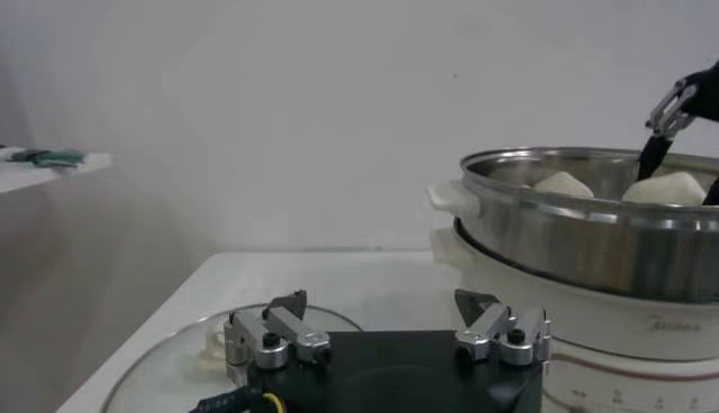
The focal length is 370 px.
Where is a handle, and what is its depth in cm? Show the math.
Location: (453, 200)
Edge pixels: (433, 205), (474, 195)
Apparent size = √((474 - 433)² + (205 - 195)²) = 42 px
True size ≈ 4.1 cm
Depth = focal length × true size / apparent size = 370 × 4.1 / 42 = 36.1 cm
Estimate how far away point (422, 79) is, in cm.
63.7
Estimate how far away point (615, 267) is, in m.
0.270
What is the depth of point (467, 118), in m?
0.654
